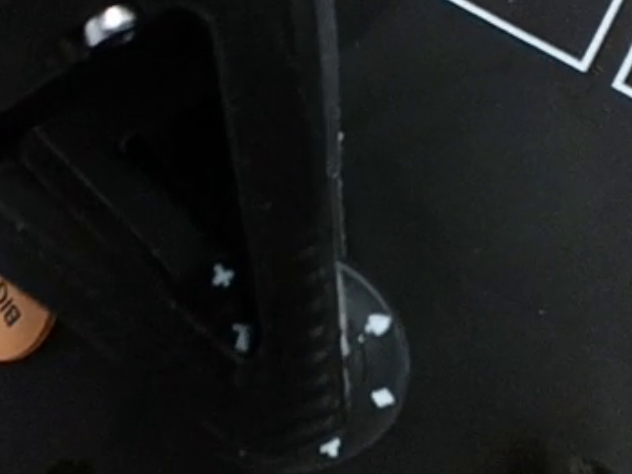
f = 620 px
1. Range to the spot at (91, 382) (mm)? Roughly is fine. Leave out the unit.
139
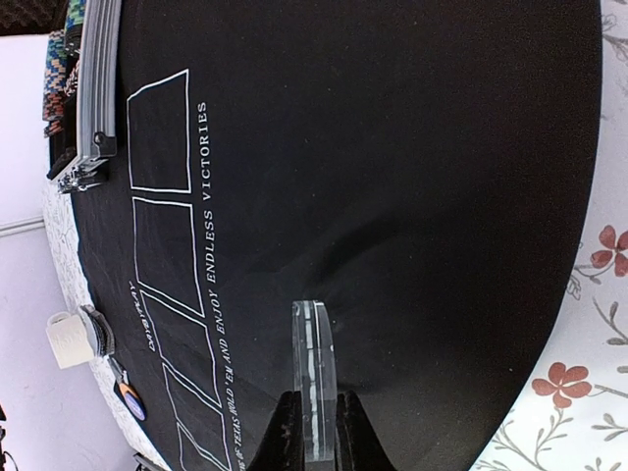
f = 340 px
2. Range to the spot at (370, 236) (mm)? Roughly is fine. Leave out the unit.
110
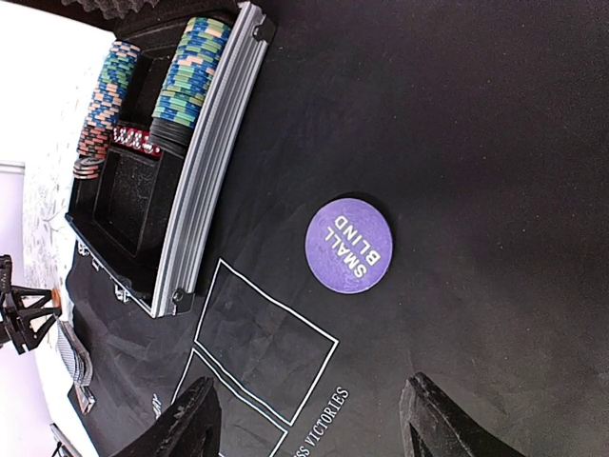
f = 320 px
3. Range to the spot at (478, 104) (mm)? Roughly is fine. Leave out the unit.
127
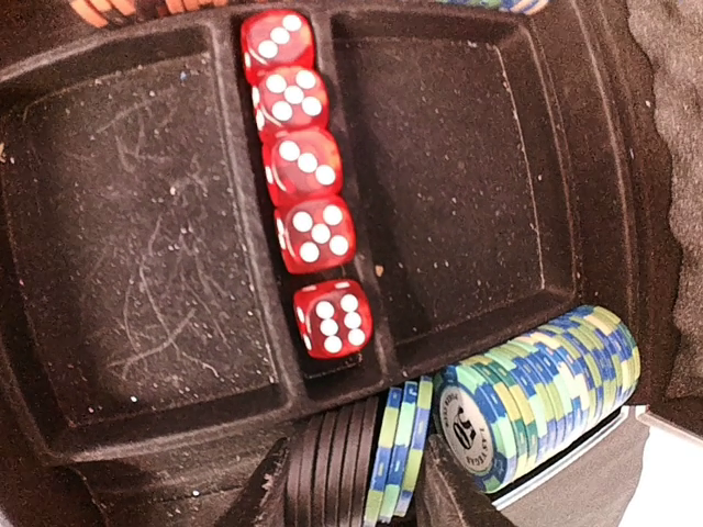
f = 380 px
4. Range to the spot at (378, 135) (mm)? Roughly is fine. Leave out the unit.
101
